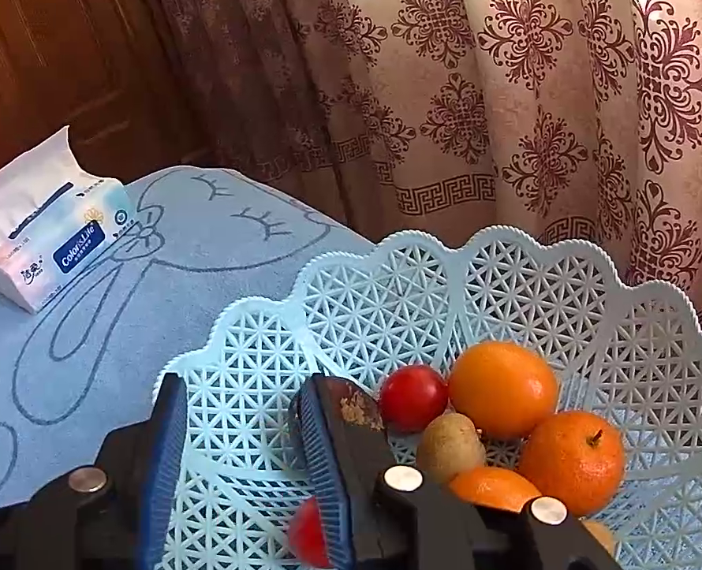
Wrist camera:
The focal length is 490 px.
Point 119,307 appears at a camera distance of 29.3 cm.
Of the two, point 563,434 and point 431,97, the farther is point 431,97.
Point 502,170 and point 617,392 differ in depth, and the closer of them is point 617,392.
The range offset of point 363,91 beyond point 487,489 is 64.3 cm.
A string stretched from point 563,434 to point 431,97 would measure 63.8 cm.
